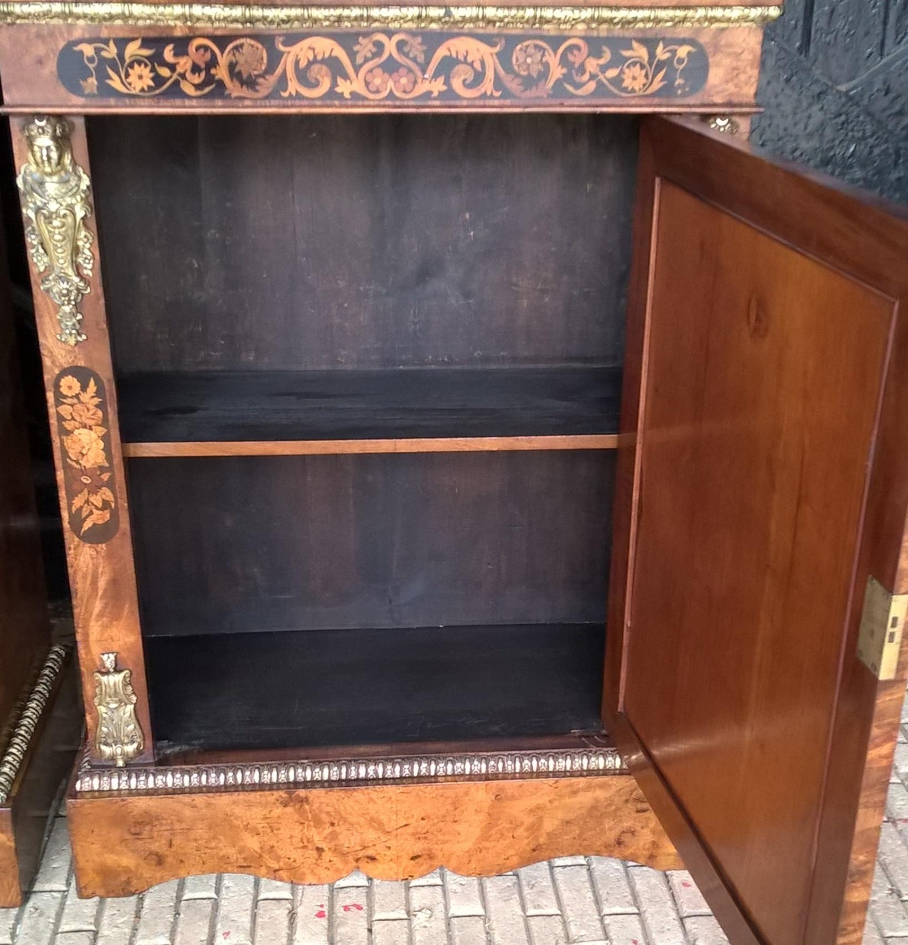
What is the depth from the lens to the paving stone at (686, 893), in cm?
156.1
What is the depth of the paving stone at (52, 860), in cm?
160.4
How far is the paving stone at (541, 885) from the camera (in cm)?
156.6
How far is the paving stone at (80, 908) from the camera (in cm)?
151.4
